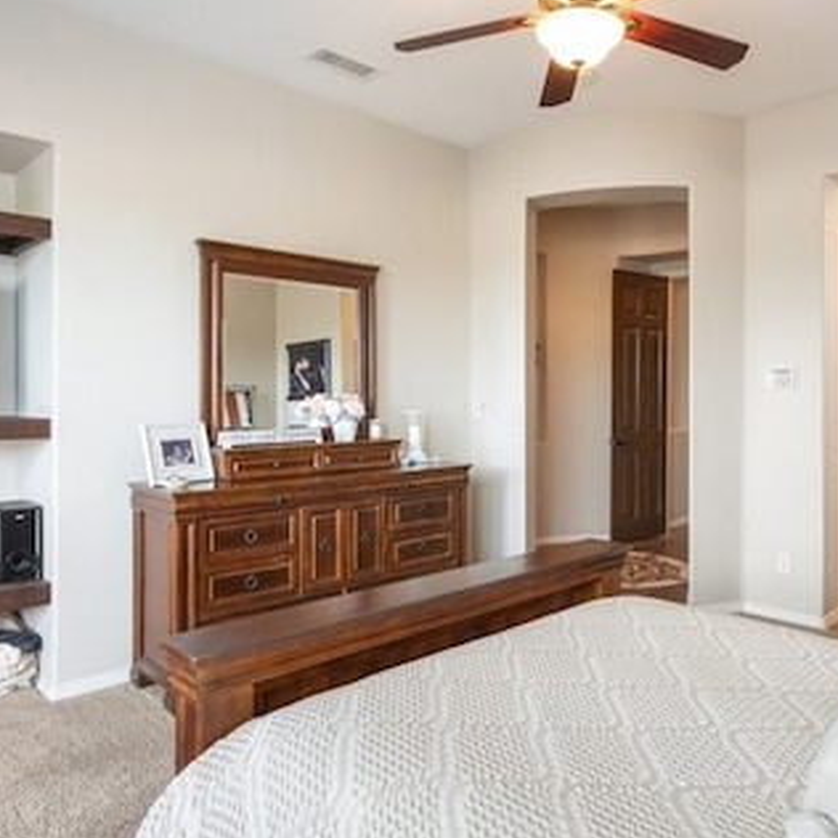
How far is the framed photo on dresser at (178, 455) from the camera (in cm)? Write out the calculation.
Endpoints: (144, 454), (211, 454)
True size ≈ 31.3 cm
Apparent size = 211 - 144 = 67 px
Focal length ≈ 720 px
Depth = focal length * true size / apparent size = 720 * 31.3 / 67 = 336.4 cm
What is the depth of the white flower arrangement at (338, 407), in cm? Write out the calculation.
Endpoints: (300, 411), (365, 403)
True size ≈ 35.2 cm
Apparent size = sqrt((365 - 300)^2 + (411 - 403)^2) = 65 px
Depth = focal length * true size / apparent size = 720 * 35.2 / 65 = 389.9 cm
